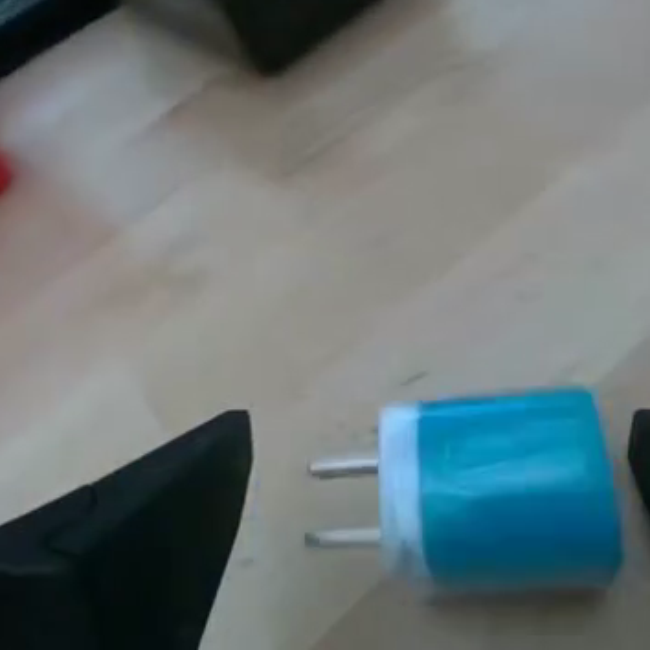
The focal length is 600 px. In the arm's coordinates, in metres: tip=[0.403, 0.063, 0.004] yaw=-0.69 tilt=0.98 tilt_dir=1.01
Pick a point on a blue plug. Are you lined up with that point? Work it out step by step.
Blue plug: pixel (498, 489)
Spot straight below the gripper: (438, 429)
Error right in the picture ≈ 0.010 m
Error up in the picture ≈ -0.017 m
Picture right, in the arm's axes = (cos(yaw), sin(yaw)) = (cos(-0.69), sin(-0.69)) = (0.771, -0.637)
Picture up, in the arm's axes = (-sin(yaw), cos(yaw)) = (0.637, 0.771)
Move = error right * picture right + error up * picture up = 0.010 * (0.771, -0.637) + (-0.017) * (0.637, 0.771) = (-0.003, -0.019) m
Goal = tip + move = (0.403, 0.063) + (-0.003, -0.019) = (0.400, 0.044) m
Length of the move = sqrt((-0.003)^2 + (-0.019)^2) = 0.019 m
Lined up (within 0.02 m)? 0.019 < 0.02, so yes
